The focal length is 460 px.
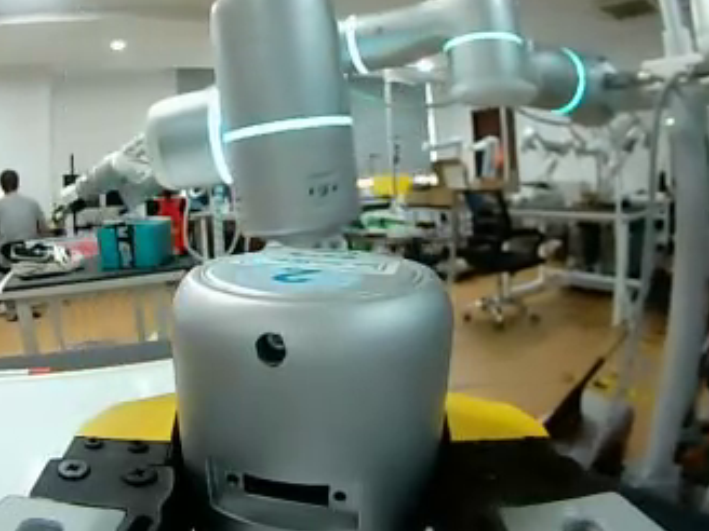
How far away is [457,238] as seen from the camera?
12.050ft

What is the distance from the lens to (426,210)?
4.541 m

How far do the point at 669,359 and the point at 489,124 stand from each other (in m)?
5.519

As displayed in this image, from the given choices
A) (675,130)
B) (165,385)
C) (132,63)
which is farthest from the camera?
(132,63)

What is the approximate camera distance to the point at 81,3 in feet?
9.086

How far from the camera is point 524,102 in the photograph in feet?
2.175

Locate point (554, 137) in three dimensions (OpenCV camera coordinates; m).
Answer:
(1.685, -1.017, 3.452)

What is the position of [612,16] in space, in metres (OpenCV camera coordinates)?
(2.669, -2.371, 3.556)

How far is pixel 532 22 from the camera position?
3905 millimetres

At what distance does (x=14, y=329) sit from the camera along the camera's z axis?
2929 mm

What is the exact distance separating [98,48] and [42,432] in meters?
4.551

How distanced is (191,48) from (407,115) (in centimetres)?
257.0

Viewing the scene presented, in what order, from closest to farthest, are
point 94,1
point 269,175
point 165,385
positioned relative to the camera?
point 269,175, point 165,385, point 94,1

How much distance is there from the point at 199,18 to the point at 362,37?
11.536 feet

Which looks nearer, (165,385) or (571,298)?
(165,385)

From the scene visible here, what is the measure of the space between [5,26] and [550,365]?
4.677 m

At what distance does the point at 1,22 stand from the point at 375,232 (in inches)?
136.60

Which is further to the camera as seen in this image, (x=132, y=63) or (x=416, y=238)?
(x=132, y=63)

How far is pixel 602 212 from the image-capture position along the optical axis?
8.990 feet

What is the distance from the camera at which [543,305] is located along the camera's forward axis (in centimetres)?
323.6

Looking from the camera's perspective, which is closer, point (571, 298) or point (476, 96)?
point (476, 96)

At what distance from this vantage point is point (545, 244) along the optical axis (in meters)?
3.526

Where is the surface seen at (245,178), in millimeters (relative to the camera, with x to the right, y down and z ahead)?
(-76, -60, 309)
